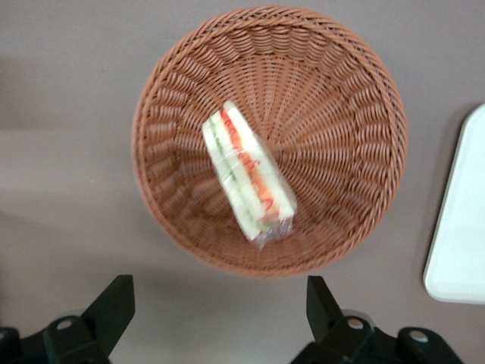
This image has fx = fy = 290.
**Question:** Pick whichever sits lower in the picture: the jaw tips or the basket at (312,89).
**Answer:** the jaw tips

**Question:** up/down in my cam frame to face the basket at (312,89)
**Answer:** up

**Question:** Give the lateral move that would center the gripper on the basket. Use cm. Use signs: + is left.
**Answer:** -9

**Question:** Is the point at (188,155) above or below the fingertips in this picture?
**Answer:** above

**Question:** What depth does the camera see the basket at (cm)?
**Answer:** 33

